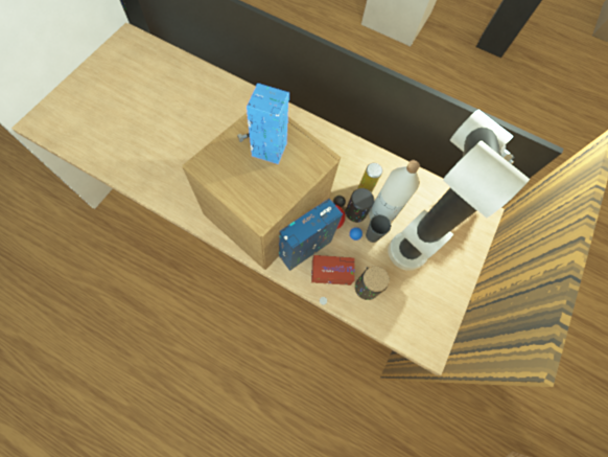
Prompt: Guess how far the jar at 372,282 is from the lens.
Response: ~1020 mm.

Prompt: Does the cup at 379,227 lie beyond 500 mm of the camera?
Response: Yes.

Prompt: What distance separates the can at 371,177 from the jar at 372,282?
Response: ~334 mm.

